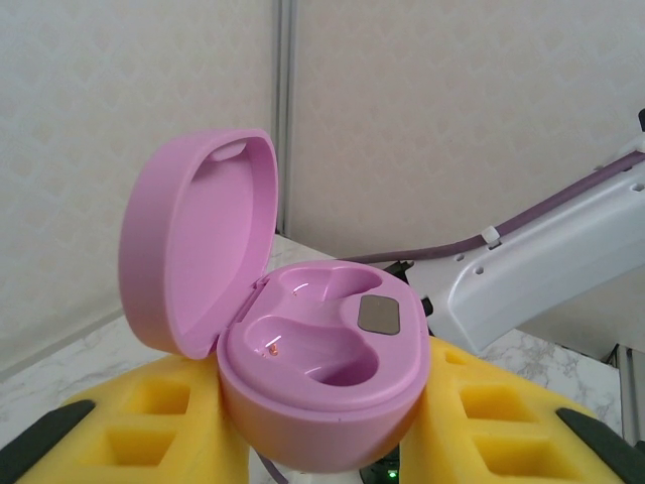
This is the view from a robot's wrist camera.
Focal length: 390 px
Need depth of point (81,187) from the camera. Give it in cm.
54.9 centimeters.
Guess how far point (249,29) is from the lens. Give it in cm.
71.2 centimeters.
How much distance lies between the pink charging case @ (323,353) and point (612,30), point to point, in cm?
67.6 centimeters.
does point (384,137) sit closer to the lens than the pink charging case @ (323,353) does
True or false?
False.
